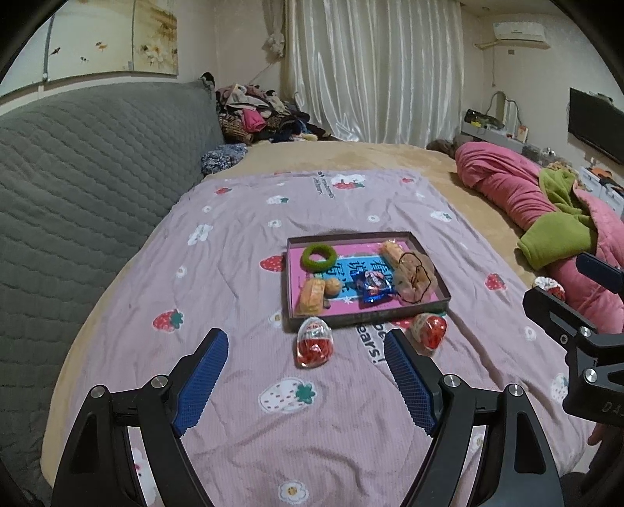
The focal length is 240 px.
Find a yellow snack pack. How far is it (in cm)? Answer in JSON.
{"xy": [312, 298], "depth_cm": 40.2}
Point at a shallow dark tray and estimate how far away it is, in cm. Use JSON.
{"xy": [367, 314], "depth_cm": 39.3}
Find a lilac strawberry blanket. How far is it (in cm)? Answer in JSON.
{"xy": [234, 273], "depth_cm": 50.3}
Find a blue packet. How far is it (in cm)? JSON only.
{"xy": [373, 289], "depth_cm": 42.9}
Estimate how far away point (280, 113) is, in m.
1.695
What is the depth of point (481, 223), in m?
0.660
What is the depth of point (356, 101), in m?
2.101
